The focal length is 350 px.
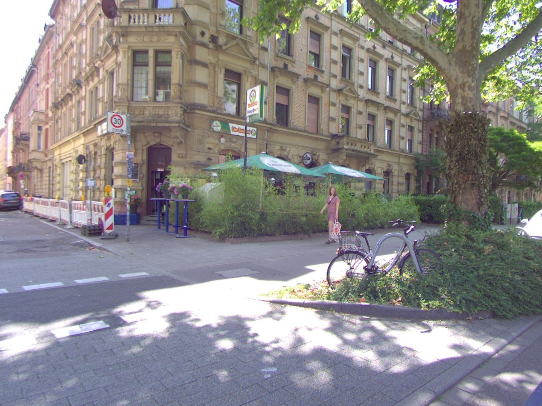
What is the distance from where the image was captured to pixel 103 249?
30.9ft

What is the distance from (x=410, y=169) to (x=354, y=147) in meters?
8.87

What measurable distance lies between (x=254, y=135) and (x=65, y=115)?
17753 millimetres

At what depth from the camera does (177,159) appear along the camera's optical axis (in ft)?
52.8

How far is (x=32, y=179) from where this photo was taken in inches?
1643

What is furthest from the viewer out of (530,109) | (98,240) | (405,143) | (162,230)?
(530,109)

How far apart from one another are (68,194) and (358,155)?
2128 centimetres

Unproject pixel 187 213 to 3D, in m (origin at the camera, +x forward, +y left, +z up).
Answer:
(11.72, 2.76, -0.33)

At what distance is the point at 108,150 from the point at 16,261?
39.8 ft

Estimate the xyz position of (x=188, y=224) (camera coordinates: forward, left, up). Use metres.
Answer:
(13.06, 3.01, -0.76)

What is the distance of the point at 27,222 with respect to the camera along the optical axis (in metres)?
17.5

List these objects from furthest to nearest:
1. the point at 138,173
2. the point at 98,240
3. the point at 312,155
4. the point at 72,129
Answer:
the point at 72,129, the point at 312,155, the point at 138,173, the point at 98,240

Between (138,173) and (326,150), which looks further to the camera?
(326,150)

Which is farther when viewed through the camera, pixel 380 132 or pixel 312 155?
pixel 380 132

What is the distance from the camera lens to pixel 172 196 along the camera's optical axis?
40.1 ft

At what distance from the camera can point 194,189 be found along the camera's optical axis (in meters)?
12.9

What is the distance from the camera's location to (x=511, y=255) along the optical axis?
5.73 metres

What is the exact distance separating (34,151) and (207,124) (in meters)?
26.4

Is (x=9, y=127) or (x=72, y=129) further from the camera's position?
(x=9, y=127)

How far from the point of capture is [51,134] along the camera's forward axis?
3095 cm

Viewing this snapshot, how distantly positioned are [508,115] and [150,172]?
43.8 metres

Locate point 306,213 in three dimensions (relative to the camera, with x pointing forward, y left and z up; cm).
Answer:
(1281, -128, -37)

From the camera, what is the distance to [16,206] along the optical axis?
2929 cm
